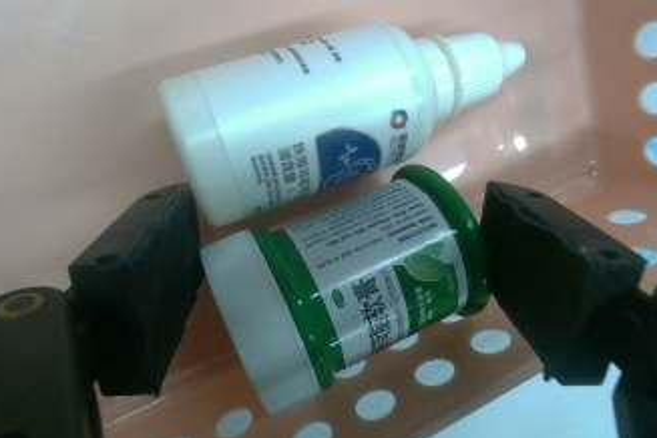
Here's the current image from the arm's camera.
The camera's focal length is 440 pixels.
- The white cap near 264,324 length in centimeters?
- About 3.7 centimeters, I think.
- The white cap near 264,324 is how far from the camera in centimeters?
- 8.1 centimeters from the camera.
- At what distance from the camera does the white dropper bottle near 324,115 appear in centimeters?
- 8.2 centimeters from the camera.
